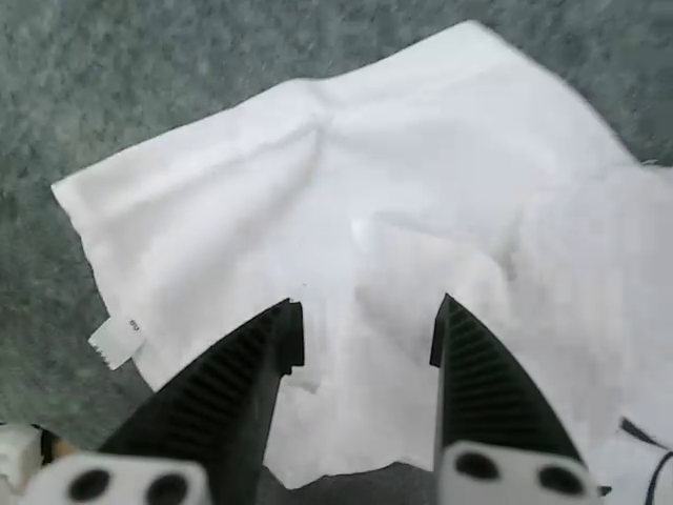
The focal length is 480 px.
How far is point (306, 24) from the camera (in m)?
0.151
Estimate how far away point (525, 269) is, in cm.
16.9
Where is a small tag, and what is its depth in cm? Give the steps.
Position in the image: (118, 339)
Edge pixels: (104, 323), (131, 355)
Apparent size = sqrt((131 - 104)^2 + (355 - 323)^2) = 42 px
Actual size ≈ 1.7 cm
Depth = focal length * actual size / apparent size = 480 * 1.7 / 42 = 19.4 cm
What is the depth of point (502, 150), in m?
0.160
